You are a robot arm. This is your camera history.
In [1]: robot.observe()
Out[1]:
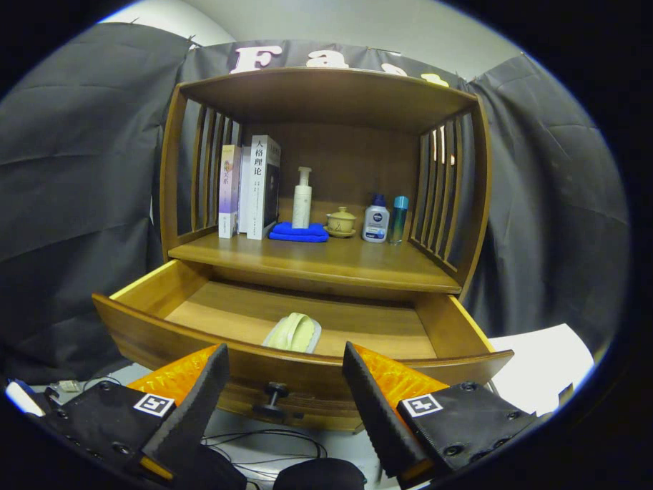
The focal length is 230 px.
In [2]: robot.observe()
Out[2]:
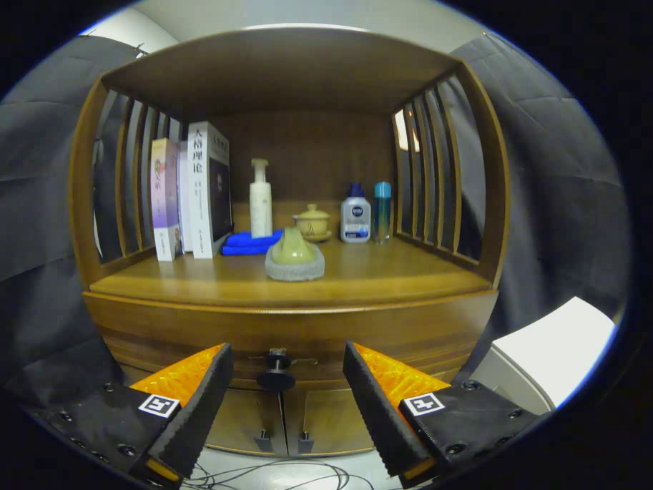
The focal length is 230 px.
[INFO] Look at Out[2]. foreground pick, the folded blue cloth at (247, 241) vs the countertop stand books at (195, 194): The countertop stand books
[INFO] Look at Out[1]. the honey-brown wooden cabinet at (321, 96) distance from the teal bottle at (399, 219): 15.2 in
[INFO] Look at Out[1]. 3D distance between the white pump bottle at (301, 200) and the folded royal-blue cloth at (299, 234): 4.1 in
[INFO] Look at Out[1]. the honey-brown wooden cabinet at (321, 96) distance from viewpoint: 15.7 in
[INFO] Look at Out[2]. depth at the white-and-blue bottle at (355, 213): 18.5 in
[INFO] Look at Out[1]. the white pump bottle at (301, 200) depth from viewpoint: 22.5 in
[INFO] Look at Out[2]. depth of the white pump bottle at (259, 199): 16.7 in
